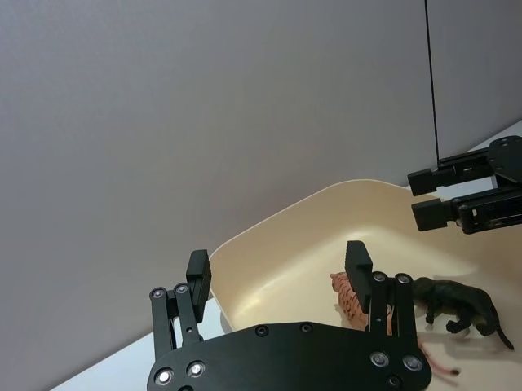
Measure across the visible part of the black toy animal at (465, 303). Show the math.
True size ≈ 4.3 cm
Endpoints: (458, 332), (471, 286)
Size in the image = √((471 - 458)² + (332 - 286)²) = 48 px
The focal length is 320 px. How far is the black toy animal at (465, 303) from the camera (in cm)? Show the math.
Distance = focal length × true size / size in the image = 320 × 4.3 / 48 = 28.7 cm
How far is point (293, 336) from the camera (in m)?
0.117
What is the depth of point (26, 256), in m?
0.307
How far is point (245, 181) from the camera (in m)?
0.401
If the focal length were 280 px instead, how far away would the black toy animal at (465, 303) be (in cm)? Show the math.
Distance = focal length × true size / size in the image = 280 × 4.3 / 48 = 25.1 cm
